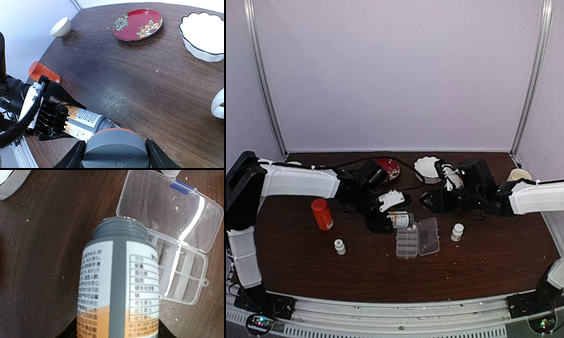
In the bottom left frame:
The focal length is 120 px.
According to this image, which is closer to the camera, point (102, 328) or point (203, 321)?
point (102, 328)

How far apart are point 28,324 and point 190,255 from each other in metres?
0.268

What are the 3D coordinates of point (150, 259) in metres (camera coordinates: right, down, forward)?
(0.019, 0.001, 0.062)

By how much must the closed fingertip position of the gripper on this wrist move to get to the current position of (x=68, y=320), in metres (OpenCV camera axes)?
(-0.064, 0.032, 0.043)

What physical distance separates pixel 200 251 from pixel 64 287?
0.629 feet

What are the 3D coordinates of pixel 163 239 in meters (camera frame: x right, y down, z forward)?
(0.058, -0.022, 0.131)

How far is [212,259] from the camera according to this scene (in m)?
0.135

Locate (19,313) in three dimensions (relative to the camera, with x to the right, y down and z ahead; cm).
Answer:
(-16.1, 9.4, 13.8)

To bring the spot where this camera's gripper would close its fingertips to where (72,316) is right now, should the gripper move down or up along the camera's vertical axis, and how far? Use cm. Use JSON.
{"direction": "down", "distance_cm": 2.6}

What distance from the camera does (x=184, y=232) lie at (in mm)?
138

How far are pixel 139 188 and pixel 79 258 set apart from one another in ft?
0.413

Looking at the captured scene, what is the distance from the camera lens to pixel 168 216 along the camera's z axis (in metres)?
0.141

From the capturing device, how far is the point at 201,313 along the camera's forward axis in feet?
0.426

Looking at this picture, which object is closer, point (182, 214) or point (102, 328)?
point (102, 328)

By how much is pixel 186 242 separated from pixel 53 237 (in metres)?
0.178

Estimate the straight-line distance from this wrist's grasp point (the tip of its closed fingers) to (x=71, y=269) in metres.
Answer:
0.082

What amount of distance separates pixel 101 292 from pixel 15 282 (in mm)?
181

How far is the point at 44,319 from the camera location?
137 mm

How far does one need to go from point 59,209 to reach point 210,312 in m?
0.279

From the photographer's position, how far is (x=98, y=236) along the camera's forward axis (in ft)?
0.239

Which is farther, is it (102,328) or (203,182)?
(203,182)

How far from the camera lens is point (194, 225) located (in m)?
0.139

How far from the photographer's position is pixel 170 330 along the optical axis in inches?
5.13

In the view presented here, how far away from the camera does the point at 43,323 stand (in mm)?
136

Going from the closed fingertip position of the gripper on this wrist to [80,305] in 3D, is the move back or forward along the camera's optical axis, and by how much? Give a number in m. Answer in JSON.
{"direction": "back", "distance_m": 0.034}
